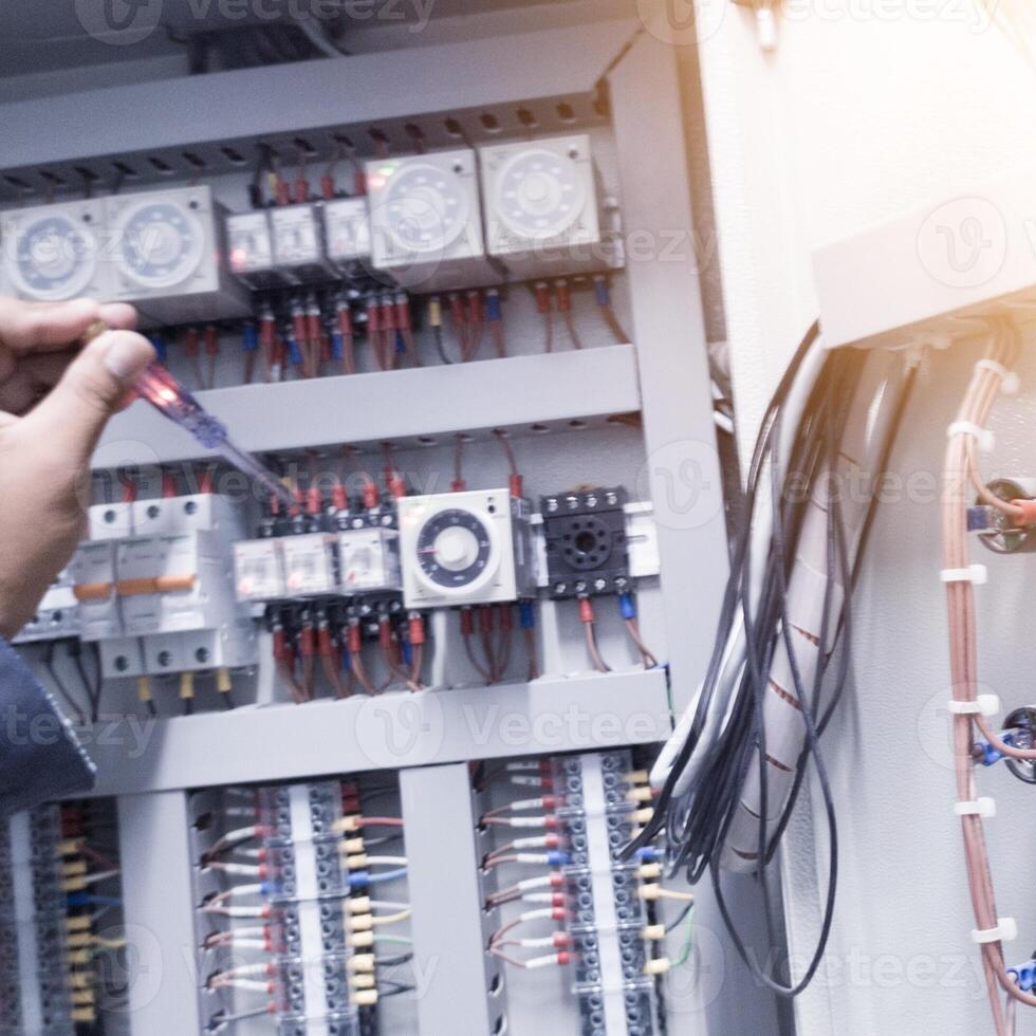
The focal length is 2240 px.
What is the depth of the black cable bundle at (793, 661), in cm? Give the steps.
Opposite edges: (818, 322), (725, 928)
Physical size ≈ 23.8 cm
Apparent size = √((818 - 725)² + (928 - 322)²) = 613 px
Depth = focal length · physical size / apparent size = 2240 · 23.8 / 613 = 87.0 cm
